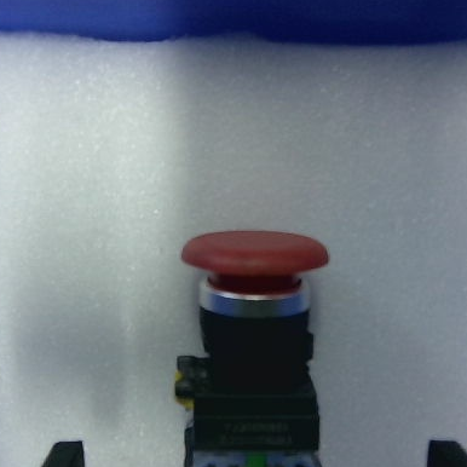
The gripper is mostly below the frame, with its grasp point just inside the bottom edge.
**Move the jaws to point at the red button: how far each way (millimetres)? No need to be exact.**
Left: 5 mm, up: 57 mm.

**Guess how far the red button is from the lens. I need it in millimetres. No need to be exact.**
136 mm.

